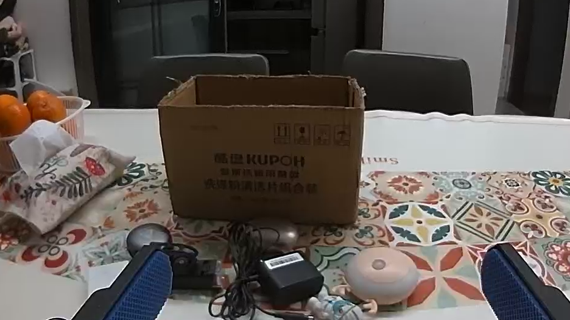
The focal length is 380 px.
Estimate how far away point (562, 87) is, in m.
2.612
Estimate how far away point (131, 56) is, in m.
1.735
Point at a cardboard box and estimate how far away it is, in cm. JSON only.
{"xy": [249, 145], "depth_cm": 39.7}
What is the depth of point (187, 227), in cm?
43.1
